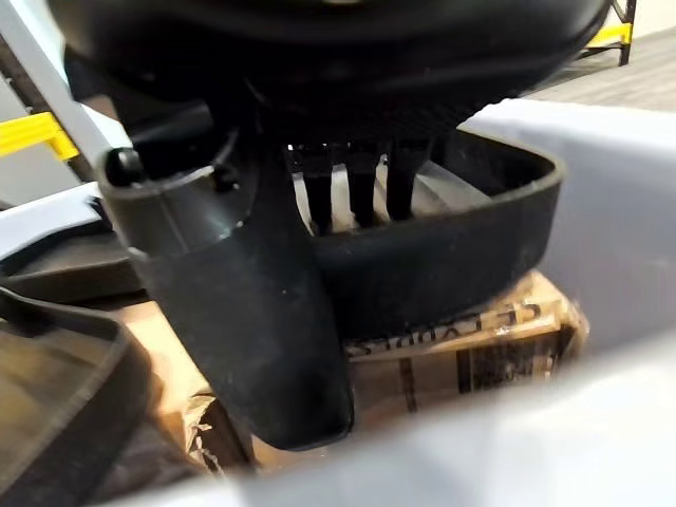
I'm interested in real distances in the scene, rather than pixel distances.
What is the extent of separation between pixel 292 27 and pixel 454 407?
0.099 m

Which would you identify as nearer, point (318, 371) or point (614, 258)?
point (318, 371)

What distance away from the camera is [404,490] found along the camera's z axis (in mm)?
79

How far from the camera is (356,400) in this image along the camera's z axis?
99mm

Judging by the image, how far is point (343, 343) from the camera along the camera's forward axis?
88 millimetres

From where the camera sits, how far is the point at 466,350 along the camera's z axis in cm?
9.7

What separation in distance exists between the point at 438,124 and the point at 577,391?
8.3 centimetres

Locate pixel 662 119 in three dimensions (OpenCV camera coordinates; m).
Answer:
(0.106, -0.046, 0.102)

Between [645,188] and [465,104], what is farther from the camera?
[645,188]

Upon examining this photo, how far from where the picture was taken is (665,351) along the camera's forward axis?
0.317ft

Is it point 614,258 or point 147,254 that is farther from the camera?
point 614,258

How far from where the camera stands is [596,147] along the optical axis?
11.0cm

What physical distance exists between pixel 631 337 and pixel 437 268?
92 mm

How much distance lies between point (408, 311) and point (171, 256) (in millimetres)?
60

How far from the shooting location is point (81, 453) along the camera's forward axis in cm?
13.3

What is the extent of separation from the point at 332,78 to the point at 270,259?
0.035 metres

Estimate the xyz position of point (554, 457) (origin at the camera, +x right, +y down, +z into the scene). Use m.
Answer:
(0.053, 0.048, 0.077)

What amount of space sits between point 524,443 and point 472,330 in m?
0.031

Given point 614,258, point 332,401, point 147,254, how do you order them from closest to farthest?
point 147,254 → point 332,401 → point 614,258

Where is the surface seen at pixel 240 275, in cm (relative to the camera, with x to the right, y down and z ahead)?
(-1.9, 0.3, 6.3)

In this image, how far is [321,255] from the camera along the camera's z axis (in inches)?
2.99

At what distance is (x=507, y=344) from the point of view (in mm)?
97

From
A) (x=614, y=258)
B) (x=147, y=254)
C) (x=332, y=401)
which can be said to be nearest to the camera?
(x=147, y=254)
